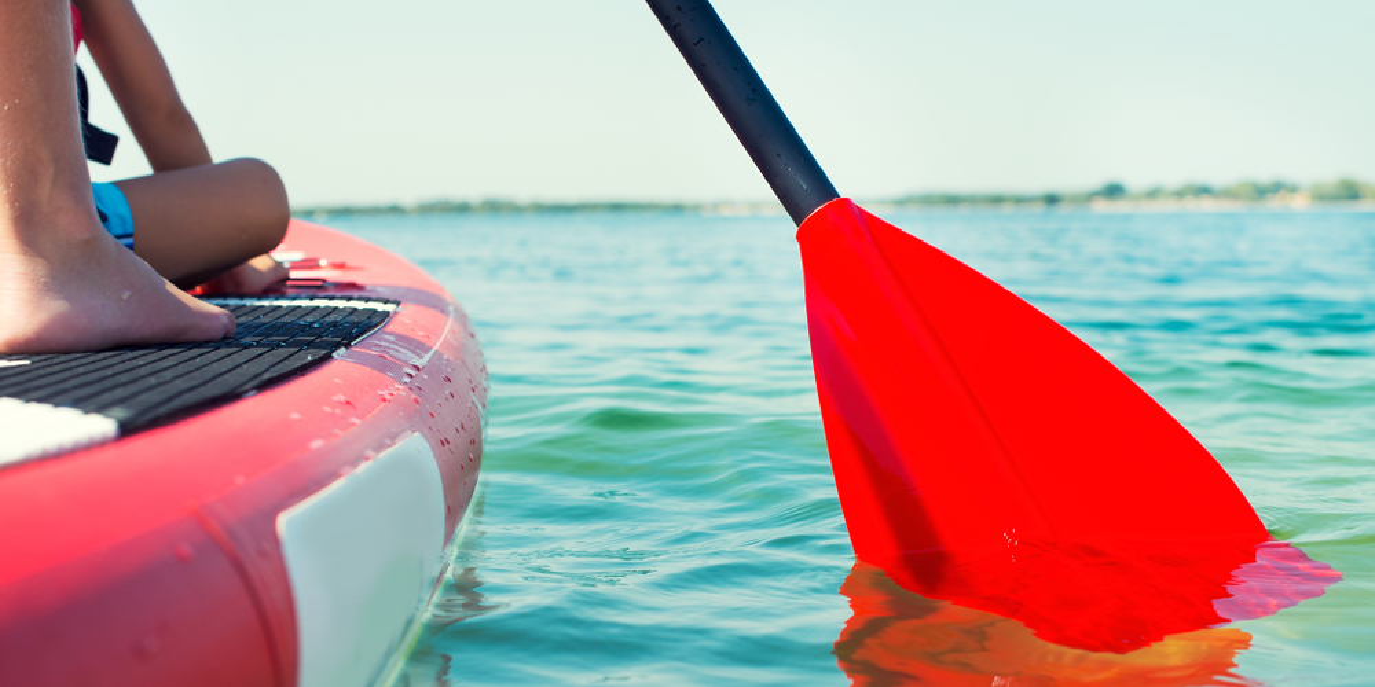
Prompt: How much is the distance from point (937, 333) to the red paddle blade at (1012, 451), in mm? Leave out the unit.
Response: 81

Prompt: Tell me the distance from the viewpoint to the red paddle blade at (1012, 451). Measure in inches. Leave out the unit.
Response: 27.5

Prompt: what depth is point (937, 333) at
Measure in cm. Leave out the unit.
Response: 71.5

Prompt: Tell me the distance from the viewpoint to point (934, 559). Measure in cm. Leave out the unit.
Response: 68.2

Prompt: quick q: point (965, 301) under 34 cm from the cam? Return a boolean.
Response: false

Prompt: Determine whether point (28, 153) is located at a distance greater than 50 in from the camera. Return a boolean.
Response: false

